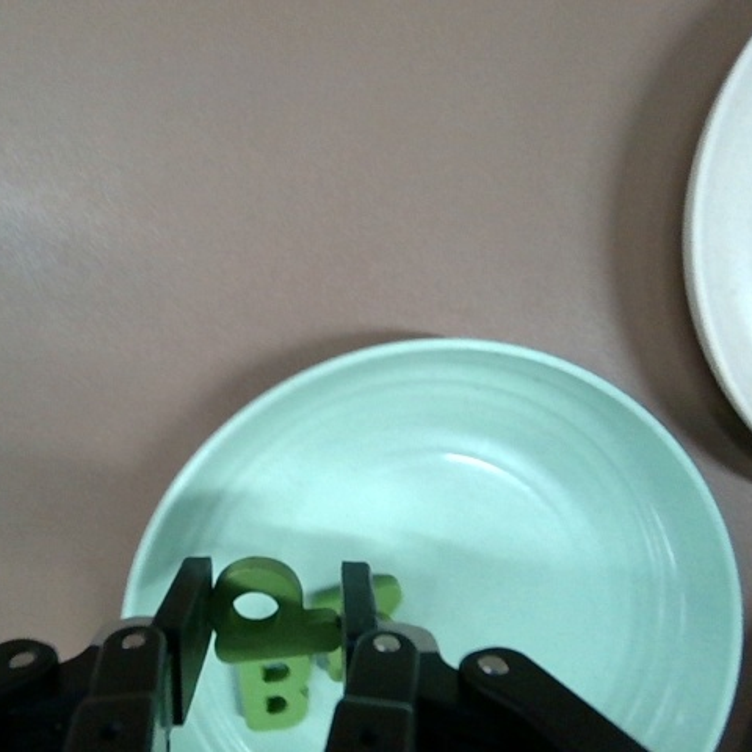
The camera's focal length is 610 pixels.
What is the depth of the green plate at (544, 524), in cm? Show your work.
Actual size ≈ 17.3 cm
Opposite edges: (201, 450), (738, 588)
Apparent size = sqrt((738 - 201)^2 + (588 - 450)^2) = 554 px
Distance from the camera = focal length * actual size / apparent size = 610 * 17.3 / 554 = 19.0 cm
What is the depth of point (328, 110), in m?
0.196
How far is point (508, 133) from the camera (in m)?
0.200
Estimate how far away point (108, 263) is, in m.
0.196
